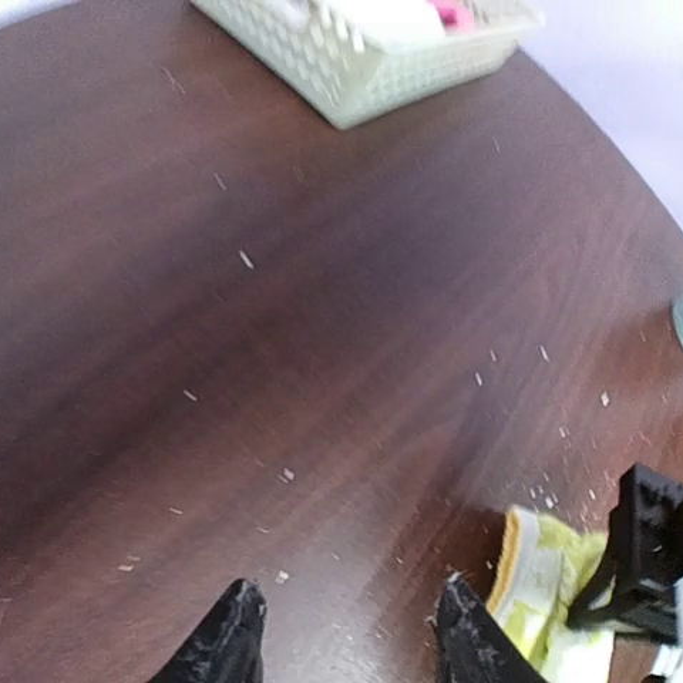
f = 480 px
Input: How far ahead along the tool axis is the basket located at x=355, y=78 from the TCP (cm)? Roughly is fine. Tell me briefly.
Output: Something like 26 centimetres.
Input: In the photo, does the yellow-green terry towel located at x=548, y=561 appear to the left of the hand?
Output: No
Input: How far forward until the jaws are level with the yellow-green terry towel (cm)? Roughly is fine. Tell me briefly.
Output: I'd say 11 centimetres.
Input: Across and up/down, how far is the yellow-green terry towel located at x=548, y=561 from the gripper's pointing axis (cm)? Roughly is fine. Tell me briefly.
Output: You'd move 11 centimetres to the right and 12 centimetres down.
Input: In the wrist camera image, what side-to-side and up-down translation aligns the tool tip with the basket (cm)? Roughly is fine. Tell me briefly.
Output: Approximately 0 centimetres to the right and 14 centimetres up.
